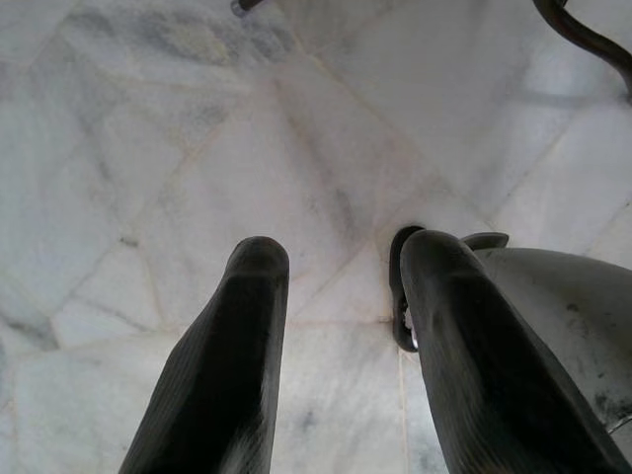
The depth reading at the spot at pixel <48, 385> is 27 in.
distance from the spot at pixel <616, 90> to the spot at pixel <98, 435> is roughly 39 in
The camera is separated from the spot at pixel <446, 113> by 24 in.
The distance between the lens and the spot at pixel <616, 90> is 23 in.
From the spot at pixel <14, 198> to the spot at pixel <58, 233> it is 4 in.
